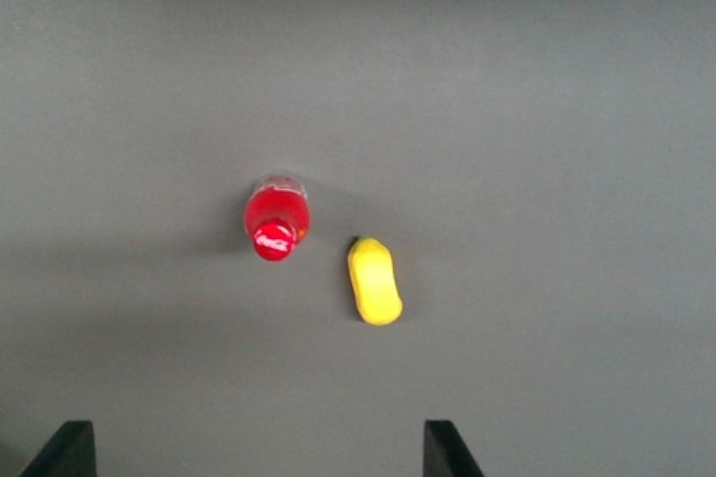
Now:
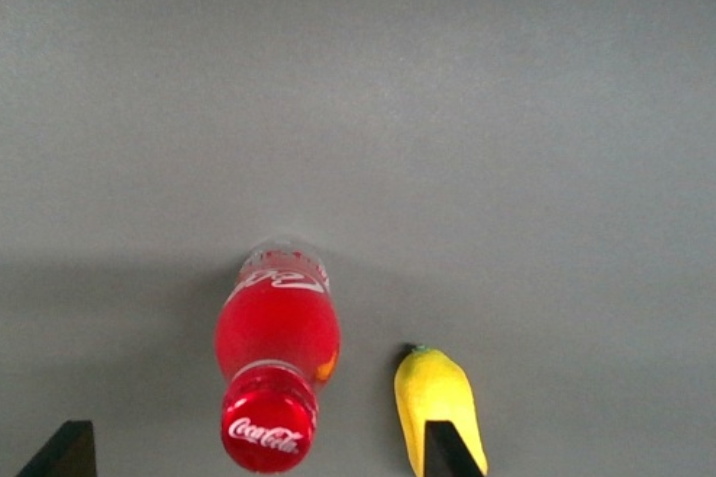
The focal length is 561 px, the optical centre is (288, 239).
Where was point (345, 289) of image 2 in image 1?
[317, 201]
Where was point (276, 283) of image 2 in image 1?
[276, 188]
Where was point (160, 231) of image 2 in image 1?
[203, 167]
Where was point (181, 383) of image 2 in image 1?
[217, 262]
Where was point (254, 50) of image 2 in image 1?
[261, 54]
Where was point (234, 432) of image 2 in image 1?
[260, 241]
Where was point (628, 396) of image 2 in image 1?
[492, 269]
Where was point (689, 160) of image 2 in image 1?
[527, 122]
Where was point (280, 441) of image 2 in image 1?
[278, 245]
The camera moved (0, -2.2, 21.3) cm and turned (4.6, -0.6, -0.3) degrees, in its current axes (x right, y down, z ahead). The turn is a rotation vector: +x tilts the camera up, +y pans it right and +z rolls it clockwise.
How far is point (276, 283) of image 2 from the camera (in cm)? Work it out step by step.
Match in image 1: (276, 188)
Lens distortion: small
With the camera's turn undone = (276, 188) rotated by (-4.6, 0.6, 0.3) degrees = (282, 233)
Disparity in y = 233 - 283 = -50 px
Pixels from centre = 233 - 239 = -6 px
Depth = (focal length * move down - pixels from centre * move ahead) / disparity = (561 * (-2.2) - (-6) * 21.3) / (-50) = (-1234.2 - (-127.8)) / (-50) = -1106.4 / (-50) = 22.1 cm
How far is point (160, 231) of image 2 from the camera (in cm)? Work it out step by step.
Match in image 1: (203, 167)
Lens distortion: small
With the camera's turn undone = (203, 167) rotated by (-4.6, 0.6, 0.3) degrees = (210, 212)
Disparity in x = 210 - 160 = 50 px
Pixels from centre = 210 - 288 = -78 px
Depth = (focal length * move right - pixels from centre * move ahead) / disparity = (561 * 0 - (-78) * 21.3) / 50 = (0 - (-1661.4)) / 50 = 1661.4 / 50 = 33.2 cm
